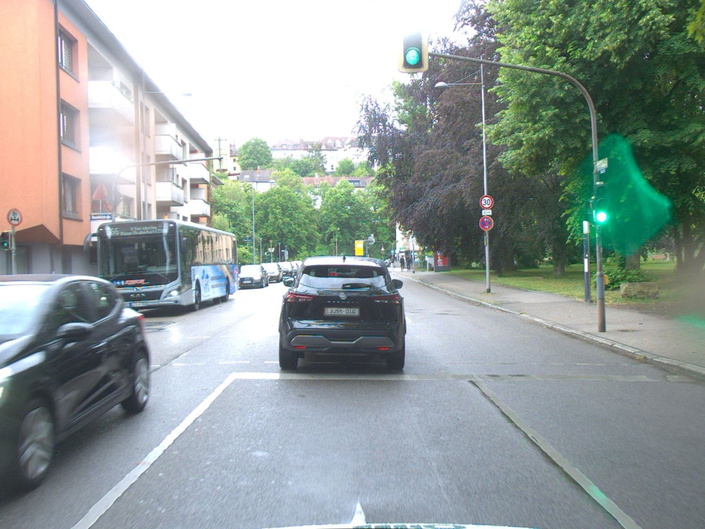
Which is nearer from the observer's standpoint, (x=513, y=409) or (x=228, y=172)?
(x=513, y=409)

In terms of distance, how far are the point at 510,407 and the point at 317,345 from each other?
9.36ft

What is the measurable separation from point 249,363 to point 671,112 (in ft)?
64.4

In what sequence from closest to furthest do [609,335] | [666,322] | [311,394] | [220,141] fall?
[311,394]
[609,335]
[666,322]
[220,141]

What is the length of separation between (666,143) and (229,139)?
16.0 metres

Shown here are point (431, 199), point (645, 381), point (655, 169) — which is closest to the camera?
point (645, 381)

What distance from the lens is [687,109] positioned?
24.4 metres

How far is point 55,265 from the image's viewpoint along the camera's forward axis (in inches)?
1090

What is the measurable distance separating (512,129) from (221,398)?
20459 mm

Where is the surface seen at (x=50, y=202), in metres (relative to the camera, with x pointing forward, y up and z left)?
(26.28, 2.17, 11.03)

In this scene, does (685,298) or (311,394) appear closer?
(311,394)

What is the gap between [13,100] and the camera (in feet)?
84.1

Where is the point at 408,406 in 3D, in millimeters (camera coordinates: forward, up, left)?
(7694, -1463, -603)

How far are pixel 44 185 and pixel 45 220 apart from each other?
1.19 meters

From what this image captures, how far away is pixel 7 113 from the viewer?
999 inches

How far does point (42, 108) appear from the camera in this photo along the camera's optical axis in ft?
84.3

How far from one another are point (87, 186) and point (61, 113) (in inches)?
158

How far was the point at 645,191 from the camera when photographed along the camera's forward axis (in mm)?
25047

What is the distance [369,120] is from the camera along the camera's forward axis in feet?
182

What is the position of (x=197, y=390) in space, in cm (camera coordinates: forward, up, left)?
(868, -146, 187)

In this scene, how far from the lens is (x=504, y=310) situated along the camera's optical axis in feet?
74.4

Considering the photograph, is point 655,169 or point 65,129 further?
point 65,129

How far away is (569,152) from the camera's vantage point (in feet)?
81.8
